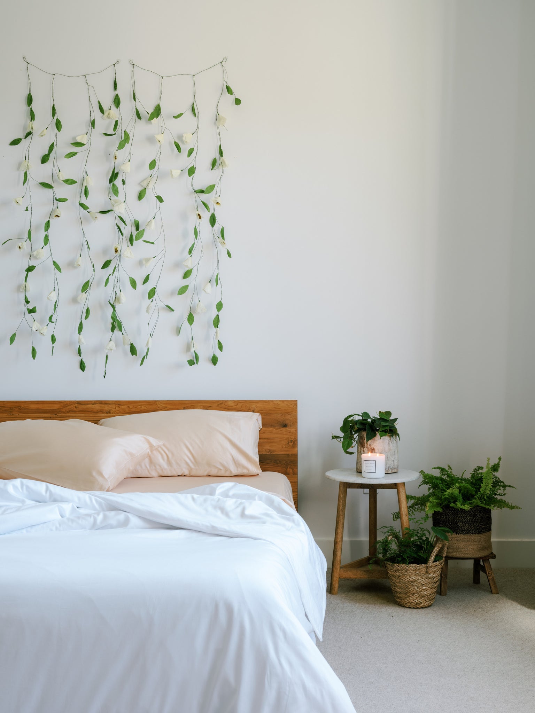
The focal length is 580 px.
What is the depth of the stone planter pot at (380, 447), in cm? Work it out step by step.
Opposite edges: (356, 452), (398, 452)
Actual size ≈ 17.7 cm
Apparent size = 398 - 356 = 42 px
Distance from the camera = focal length * actual size / apparent size = 580 * 17.7 / 42 = 244.4 cm
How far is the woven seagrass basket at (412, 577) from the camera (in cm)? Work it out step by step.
Opposite edges: (446, 541), (398, 603)
Actual size ≈ 30.2 cm
Apparent size = sqrt((446 - 398)^2 + (603 - 541)^2) = 78 px
Distance from the camera = focal length * actual size / apparent size = 580 * 30.2 / 78 = 224.6 cm
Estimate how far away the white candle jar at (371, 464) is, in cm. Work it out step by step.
Opposite edges: (373, 453), (373, 478)
Actual size ≈ 10.5 cm
Apparent size = 478 - 453 = 25 px
Distance from the camera = focal length * actual size / apparent size = 580 * 10.5 / 25 = 243.6 cm
